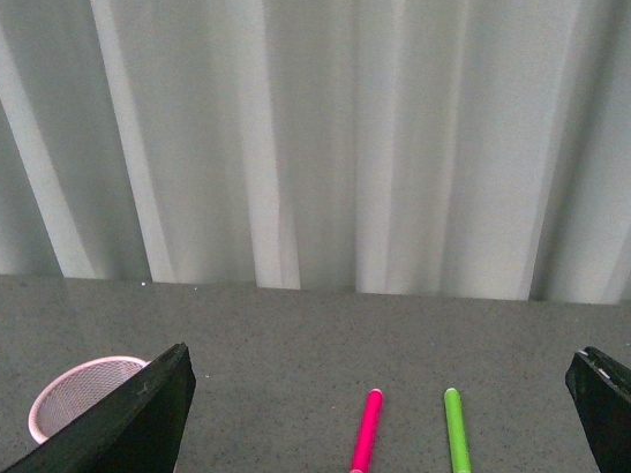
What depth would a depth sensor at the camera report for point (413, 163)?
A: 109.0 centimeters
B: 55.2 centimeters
B: 55.2 centimeters
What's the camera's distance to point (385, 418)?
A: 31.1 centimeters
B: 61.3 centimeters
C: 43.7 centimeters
C: 43.7 centimeters
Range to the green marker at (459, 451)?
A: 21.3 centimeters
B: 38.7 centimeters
B: 38.7 centimeters
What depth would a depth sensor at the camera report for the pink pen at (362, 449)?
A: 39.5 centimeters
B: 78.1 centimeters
A: 39.5 centimeters
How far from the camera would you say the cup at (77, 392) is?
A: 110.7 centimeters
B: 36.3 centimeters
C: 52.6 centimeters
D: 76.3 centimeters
B: 36.3 centimeters
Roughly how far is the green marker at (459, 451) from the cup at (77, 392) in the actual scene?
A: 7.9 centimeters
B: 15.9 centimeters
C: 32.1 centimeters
C: 32.1 centimeters
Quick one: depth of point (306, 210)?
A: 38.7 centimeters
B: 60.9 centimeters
B: 60.9 centimeters
